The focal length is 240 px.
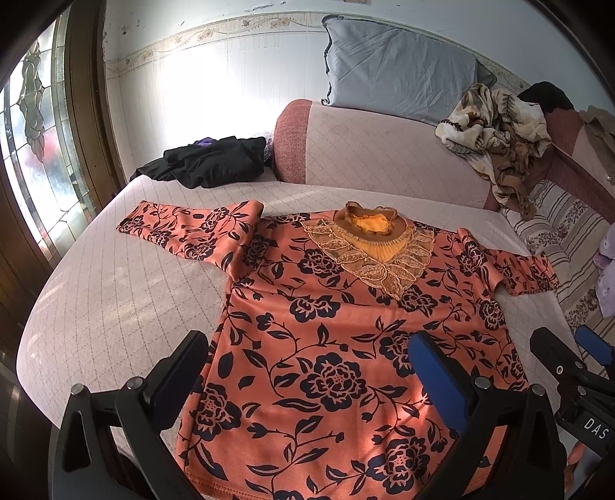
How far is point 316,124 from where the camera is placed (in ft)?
1.95

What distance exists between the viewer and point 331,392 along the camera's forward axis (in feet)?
0.80

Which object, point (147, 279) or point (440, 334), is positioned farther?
point (147, 279)

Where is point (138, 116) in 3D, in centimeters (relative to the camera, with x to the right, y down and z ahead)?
(-80.5, -70.6, 74.6)

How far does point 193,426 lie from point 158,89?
3.900 ft

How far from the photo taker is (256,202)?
0.44 metres

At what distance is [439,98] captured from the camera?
1.867 ft

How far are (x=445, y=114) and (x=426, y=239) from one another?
53.3 centimetres

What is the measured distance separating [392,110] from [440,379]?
80.4 centimetres

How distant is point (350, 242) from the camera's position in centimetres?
44.5

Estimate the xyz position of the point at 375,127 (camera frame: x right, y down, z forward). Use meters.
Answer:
(0.202, -0.404, 0.591)

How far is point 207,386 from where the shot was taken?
232 millimetres

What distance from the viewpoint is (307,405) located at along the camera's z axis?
231mm

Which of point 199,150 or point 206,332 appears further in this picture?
point 199,150

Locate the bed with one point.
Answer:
[96, 292]

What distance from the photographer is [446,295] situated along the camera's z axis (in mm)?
364

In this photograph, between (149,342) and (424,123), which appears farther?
(424,123)

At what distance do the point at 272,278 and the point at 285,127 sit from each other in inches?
19.61
